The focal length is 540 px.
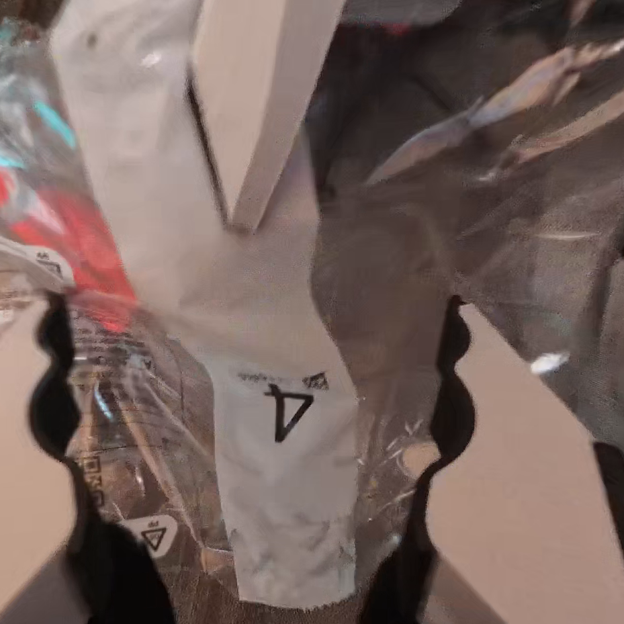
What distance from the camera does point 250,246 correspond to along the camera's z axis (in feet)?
0.33

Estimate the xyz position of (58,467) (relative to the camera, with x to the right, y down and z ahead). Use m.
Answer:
(-0.039, 0.024, 0.078)

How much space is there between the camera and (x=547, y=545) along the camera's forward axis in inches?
2.86

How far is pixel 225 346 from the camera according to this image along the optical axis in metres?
0.10

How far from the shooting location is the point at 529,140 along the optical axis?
118 millimetres

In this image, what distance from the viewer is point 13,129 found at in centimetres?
12.0

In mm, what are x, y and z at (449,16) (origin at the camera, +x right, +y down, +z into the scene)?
(25, -56, 113)

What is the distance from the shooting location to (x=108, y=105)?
8.6 cm

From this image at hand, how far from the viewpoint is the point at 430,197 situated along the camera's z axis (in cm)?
11.1

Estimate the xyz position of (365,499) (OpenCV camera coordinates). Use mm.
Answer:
(15, 57, 162)

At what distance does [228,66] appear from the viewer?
0.09 meters

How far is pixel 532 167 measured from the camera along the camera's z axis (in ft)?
0.39
